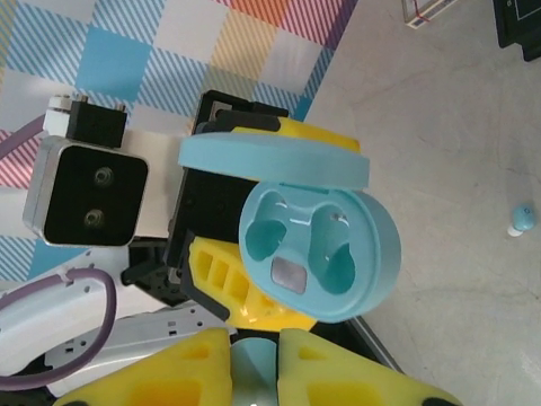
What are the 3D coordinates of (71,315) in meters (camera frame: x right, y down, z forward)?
(-0.161, 0.090, 0.351)

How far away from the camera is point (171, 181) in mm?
218

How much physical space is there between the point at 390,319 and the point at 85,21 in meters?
0.530

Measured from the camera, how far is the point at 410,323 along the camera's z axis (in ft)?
1.565

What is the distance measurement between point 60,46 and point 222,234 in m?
0.490

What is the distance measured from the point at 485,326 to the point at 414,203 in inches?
5.74

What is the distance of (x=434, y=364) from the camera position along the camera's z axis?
17.53 inches

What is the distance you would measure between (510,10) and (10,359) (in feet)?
1.717

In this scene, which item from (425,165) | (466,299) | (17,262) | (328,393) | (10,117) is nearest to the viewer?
(328,393)

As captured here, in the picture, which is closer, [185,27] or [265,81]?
[185,27]

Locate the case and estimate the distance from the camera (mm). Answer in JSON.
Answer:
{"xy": [320, 248], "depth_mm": 131}

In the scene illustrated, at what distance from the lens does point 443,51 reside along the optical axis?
495 millimetres

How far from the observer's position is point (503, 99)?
16.80 inches

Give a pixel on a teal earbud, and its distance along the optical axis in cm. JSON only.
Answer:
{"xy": [253, 387], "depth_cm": 8.9}

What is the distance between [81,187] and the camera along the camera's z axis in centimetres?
17.0

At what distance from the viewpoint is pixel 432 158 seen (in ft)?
1.596

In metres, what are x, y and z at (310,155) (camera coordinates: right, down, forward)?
(0.009, -0.011, 0.098)

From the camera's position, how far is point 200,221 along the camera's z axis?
8.20 inches

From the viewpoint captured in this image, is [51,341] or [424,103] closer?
[51,341]
